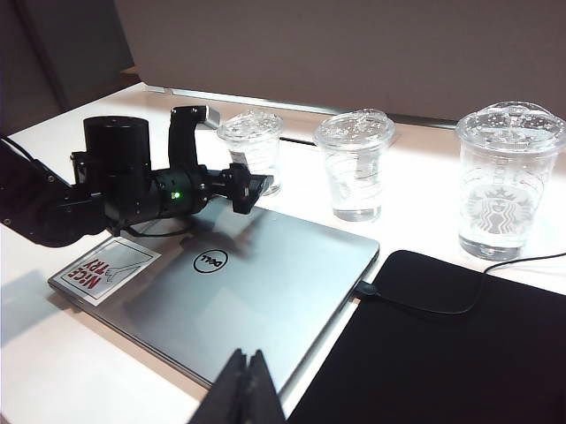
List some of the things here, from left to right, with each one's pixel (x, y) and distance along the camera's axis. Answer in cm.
1. clear plastic cup: [251, 137], 53.2 cm
2. silver Dell laptop: [271, 282], 42.5 cm
3. clear plastic cup: [353, 145], 44.3 cm
4. black mat: [503, 360], 33.3 cm
5. clear plastic cup: [509, 150], 34.9 cm

